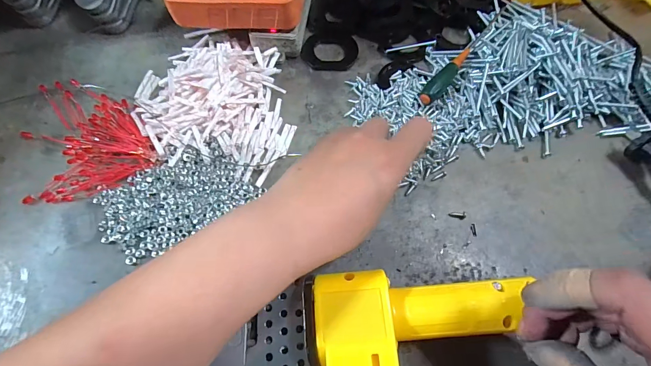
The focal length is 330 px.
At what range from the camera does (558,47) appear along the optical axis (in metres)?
0.33

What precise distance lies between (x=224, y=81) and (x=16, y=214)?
0.679ft

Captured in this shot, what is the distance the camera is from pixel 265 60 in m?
0.34

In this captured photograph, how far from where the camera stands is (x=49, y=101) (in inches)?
12.51

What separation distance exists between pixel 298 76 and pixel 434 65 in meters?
0.15

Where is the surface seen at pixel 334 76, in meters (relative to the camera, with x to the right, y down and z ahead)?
(0.009, -0.113, 0.347)

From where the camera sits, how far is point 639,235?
11.07 inches

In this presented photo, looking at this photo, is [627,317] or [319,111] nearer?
[627,317]

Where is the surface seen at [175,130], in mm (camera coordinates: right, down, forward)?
(-135, -47, 297)

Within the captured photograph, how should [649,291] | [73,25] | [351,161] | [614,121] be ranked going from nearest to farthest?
1. [649,291]
2. [351,161]
3. [614,121]
4. [73,25]

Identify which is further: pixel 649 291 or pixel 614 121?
pixel 614 121

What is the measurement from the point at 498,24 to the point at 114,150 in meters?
0.40

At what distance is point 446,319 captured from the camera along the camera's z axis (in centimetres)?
20.5

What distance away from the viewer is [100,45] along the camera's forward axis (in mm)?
355

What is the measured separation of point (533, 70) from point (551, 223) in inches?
5.82

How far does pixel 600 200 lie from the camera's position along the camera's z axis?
29.4cm

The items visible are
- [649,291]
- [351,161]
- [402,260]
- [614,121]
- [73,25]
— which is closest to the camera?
[649,291]

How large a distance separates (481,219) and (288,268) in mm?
187

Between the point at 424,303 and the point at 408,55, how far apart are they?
0.26 meters

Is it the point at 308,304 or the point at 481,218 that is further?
the point at 481,218

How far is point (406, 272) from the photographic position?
0.26 metres

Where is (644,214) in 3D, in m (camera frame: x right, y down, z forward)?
(0.281, 0.027, 0.290)

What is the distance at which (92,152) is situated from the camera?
29.5 centimetres
